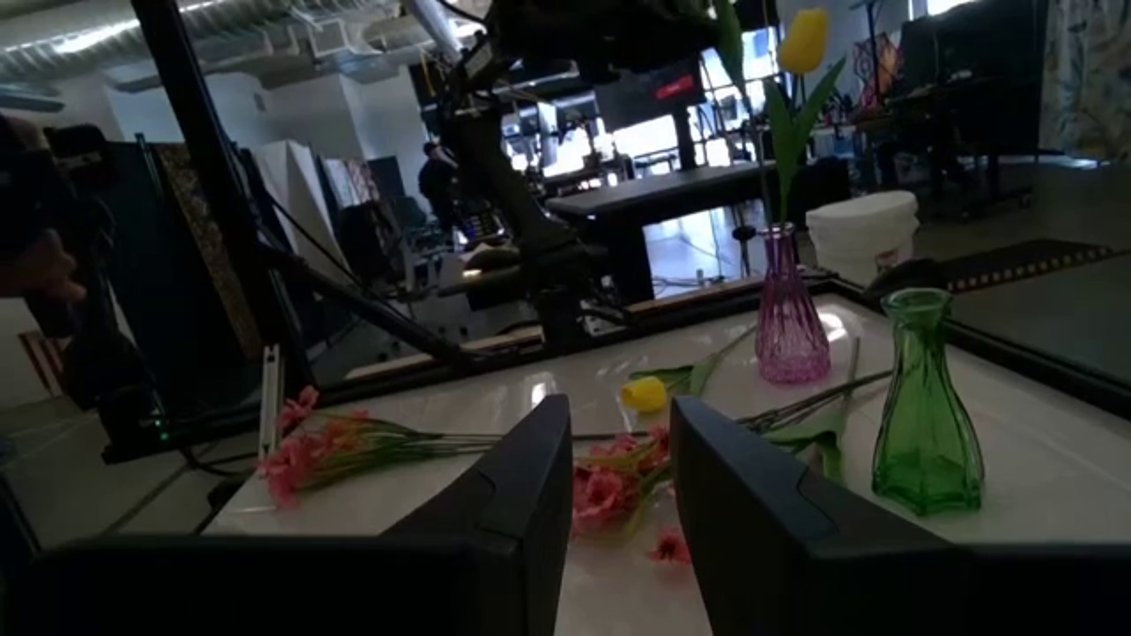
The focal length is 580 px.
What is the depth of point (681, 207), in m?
1.172
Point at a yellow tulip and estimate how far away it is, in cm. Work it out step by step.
Pixel: (642, 394)
Opposite edges: (621, 394), (665, 394)
Size in pixels = 665 - 621 = 44 px
Real size ≈ 4.2 cm
Distance from the camera = focal length * real size / size in pixels = 580 * 4.2 / 44 = 55.4 cm
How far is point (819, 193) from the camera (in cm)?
409.8
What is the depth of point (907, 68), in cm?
442.4
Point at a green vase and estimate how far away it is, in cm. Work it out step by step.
Pixel: (928, 470)
Opposite edges: (928, 290), (928, 513)
Size in pixels = 513 - 290 = 223 px
Real size ≈ 13.3 cm
Distance from the camera = focal length * real size / size in pixels = 580 * 13.3 / 223 = 34.6 cm
